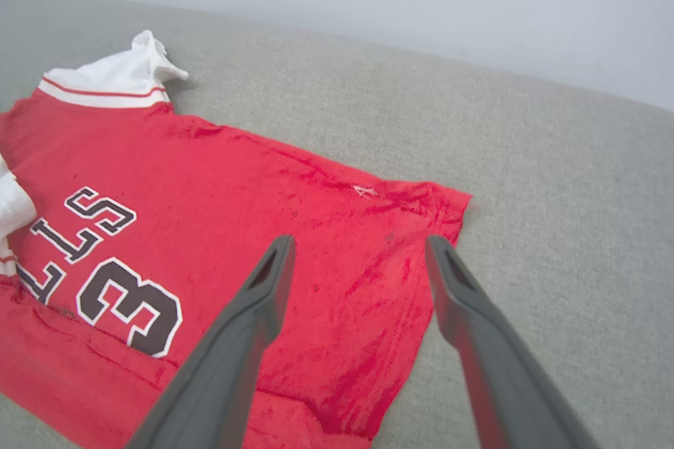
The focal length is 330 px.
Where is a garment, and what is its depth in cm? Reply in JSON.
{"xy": [111, 204], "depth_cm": 25.4}
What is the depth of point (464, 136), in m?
0.295
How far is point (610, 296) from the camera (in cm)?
21.9
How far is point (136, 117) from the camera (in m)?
0.298
